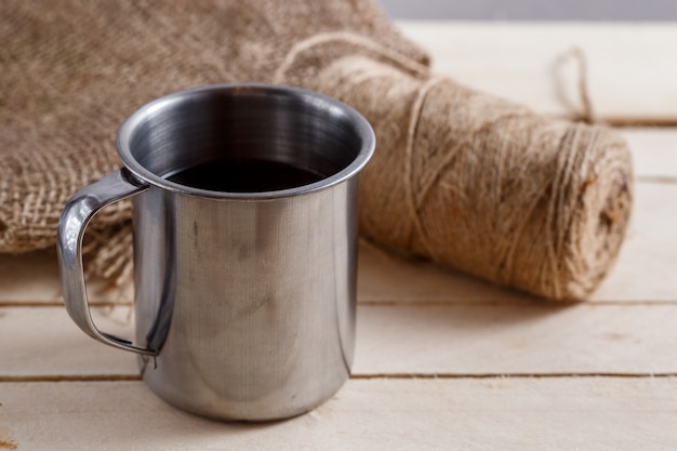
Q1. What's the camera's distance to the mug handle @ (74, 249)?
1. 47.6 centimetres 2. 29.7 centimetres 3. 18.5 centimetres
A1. 1. 47.6 centimetres

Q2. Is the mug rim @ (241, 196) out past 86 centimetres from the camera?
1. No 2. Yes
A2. 1. No

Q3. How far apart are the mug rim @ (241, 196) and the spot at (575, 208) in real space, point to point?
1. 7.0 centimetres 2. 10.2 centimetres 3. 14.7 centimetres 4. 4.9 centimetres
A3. 3. 14.7 centimetres

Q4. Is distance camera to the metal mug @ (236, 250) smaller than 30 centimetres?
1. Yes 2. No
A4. 2. No

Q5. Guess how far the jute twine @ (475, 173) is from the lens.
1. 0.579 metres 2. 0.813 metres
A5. 1. 0.579 metres

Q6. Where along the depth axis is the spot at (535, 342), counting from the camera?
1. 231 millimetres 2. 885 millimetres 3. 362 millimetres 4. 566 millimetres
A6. 4. 566 millimetres

